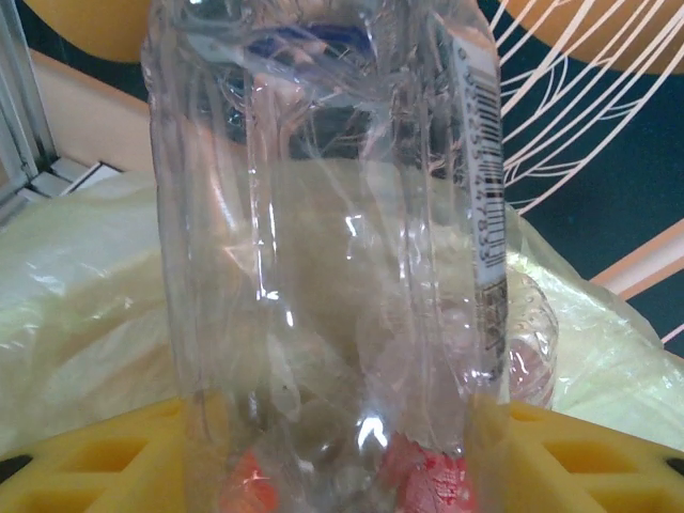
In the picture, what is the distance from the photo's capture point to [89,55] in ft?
1.225

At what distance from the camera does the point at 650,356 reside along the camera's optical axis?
0.153m

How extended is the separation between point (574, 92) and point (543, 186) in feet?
0.259

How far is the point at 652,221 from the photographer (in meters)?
0.331

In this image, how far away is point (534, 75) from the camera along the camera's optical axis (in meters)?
0.279

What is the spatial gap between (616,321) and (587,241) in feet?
0.781

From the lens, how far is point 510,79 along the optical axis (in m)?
0.286

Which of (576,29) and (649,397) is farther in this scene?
(576,29)

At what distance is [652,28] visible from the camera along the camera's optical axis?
242 millimetres

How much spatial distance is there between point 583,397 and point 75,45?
0.458 metres

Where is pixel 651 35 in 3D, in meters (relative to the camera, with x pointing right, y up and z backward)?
(0.182, 0.130, -0.245)

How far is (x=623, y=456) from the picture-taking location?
0.212ft

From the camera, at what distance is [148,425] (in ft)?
0.243

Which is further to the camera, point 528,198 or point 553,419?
point 528,198

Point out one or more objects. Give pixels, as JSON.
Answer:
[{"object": "clear bottle", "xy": [321, 214]}]

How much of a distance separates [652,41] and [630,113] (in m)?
0.046

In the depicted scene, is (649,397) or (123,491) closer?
(123,491)

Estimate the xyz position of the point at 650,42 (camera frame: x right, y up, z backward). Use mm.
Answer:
(183, 128, -247)
